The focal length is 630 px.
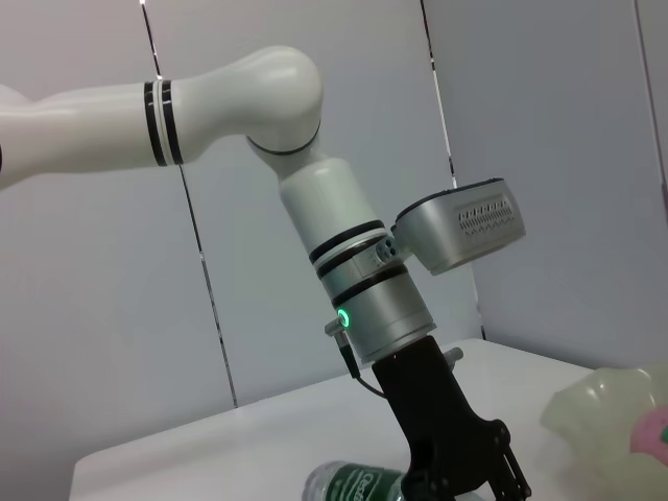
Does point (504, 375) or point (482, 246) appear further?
point (504, 375)

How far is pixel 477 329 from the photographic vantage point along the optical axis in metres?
1.013

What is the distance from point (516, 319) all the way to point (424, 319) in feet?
1.738

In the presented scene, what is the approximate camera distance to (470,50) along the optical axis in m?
0.867

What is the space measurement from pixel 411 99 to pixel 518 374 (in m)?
0.434

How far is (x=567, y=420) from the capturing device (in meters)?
0.513

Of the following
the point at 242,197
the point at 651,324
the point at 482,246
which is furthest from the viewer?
the point at 242,197

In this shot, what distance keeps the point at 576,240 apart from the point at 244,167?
449 mm

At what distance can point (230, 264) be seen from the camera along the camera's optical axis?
2.924 ft

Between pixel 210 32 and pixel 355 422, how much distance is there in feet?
1.801

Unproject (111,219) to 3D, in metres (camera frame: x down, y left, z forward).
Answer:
(-0.043, 0.304, 0.841)

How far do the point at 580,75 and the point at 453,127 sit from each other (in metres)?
0.282

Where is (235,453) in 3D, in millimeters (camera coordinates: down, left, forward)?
(227, 119, 716)

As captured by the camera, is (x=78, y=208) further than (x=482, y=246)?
Yes

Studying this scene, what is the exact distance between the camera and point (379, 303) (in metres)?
0.423

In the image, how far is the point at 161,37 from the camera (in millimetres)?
849

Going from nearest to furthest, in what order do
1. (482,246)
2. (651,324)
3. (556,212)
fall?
(482,246) → (651,324) → (556,212)

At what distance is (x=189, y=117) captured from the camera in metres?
0.439

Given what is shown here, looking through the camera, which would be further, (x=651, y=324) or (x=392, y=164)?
(x=392, y=164)

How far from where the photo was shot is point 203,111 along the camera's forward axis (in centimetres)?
43.8

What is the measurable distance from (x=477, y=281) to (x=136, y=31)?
0.608 m

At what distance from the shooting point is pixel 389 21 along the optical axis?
942 mm

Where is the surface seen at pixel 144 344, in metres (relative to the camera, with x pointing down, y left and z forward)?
(0.125, 0.266, 0.861)
